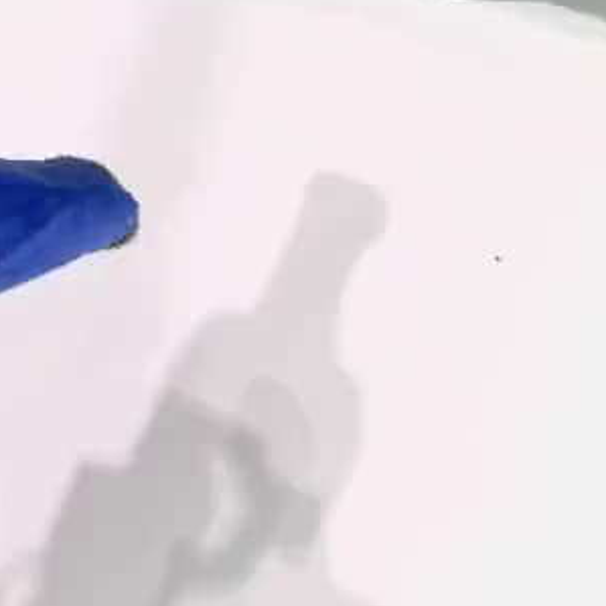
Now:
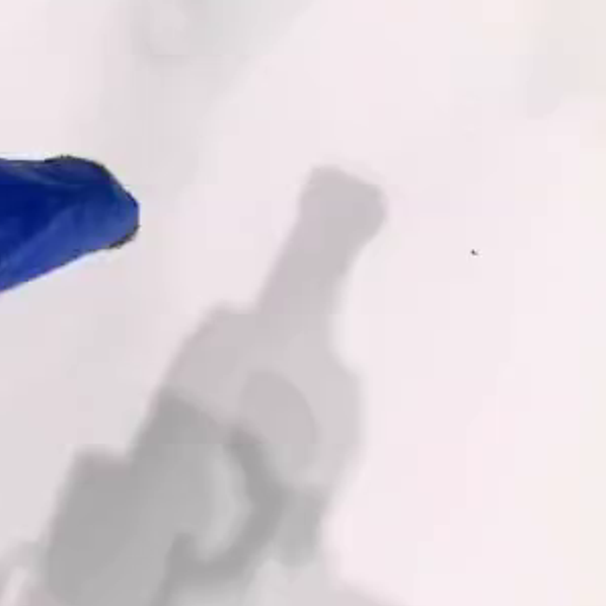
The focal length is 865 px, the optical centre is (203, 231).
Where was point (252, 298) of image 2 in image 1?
[252, 302]
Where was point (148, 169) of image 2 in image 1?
[147, 171]
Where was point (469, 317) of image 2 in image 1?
[468, 321]
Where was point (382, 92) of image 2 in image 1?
[381, 95]
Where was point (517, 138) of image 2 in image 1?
[517, 143]
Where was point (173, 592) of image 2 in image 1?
[173, 594]
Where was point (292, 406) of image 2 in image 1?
[292, 409]
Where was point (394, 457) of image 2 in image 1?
[393, 461]
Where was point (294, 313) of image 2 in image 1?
[294, 316]
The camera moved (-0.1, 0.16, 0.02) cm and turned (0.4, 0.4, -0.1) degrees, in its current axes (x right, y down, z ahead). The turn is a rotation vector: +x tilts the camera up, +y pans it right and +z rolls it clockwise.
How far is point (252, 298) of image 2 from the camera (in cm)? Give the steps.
Match in image 1: (252, 302)
Lens distortion: too large to triangulate
Depth ~ 15.1 cm
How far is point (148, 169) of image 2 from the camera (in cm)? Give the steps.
Match in image 1: (147, 171)
Lens distortion: too large to triangulate
Depth ~ 17.0 cm
